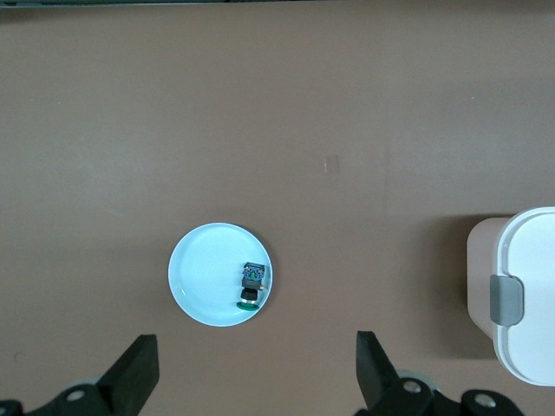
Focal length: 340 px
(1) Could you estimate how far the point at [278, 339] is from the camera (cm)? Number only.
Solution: 60.5
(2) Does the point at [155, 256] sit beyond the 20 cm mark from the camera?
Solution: yes
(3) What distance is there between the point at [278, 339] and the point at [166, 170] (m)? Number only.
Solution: 0.365
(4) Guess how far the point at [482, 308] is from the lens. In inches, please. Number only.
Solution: 19.3
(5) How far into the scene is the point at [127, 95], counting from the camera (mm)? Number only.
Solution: 599
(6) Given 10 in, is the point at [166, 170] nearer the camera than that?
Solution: no
